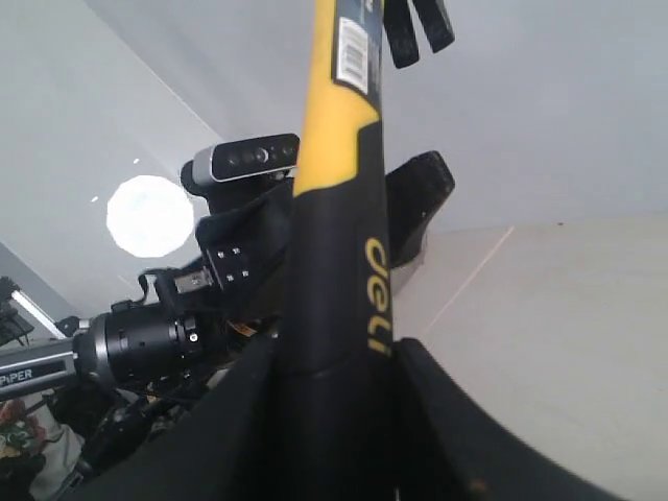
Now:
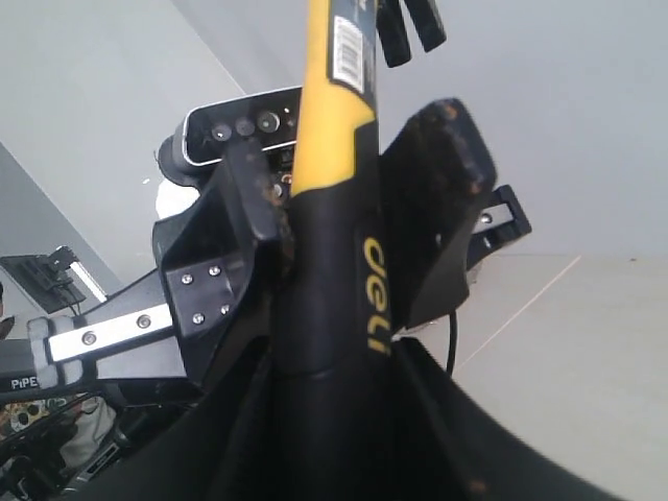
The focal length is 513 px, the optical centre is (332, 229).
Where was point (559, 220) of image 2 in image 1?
[490, 194]
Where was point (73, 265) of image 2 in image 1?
[15, 295]
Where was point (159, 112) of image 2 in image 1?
[91, 127]
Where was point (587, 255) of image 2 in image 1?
[519, 224]
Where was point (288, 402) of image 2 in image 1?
on the gripper
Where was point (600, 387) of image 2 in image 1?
[535, 348]
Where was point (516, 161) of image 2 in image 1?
[443, 141]
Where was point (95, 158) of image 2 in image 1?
[29, 181]
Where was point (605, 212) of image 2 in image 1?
[529, 181]
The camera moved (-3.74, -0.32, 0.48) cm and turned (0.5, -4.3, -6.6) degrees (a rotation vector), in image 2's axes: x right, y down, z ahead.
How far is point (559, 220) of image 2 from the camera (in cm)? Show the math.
Match in image 1: (490, 194)
Lens distortion: small
Without the rotation = (490, 194) rotated by (-0.5, 4.3, 6.6) degrees = (536, 219)
Parallax in x = 536 − 559 = -23 px
Pixels from centre = 536 − 332 = 204 px
Depth = (focal length × move right − pixels from centre × move ahead) ÷ parallax = (513 × (-3.74) − 204 × 0.48) ÷ (-23) = (-1918.62 − 97.92) ÷ (-23) = -2016.54 ÷ (-23) = 87.7 cm
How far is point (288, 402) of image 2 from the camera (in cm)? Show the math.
Match in image 1: it moves with the camera, so can't triangulate
Depth by eye ≈ 8.9 cm
